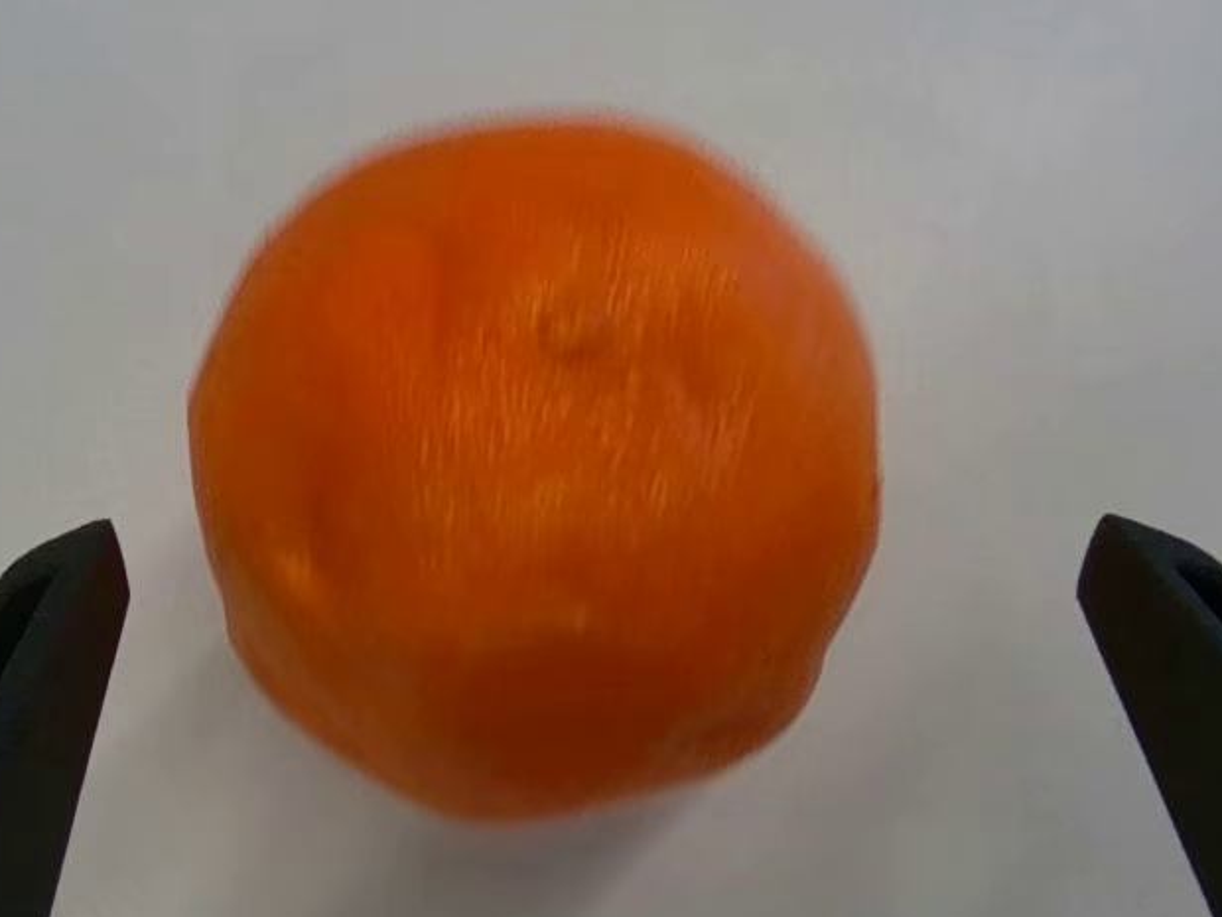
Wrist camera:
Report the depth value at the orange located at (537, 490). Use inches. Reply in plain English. Looking through the camera, the orange located at (537, 490) is about 4.3 in away.
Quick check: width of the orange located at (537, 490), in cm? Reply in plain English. The real-world width of the orange located at (537, 490) is close to 6.6 cm.
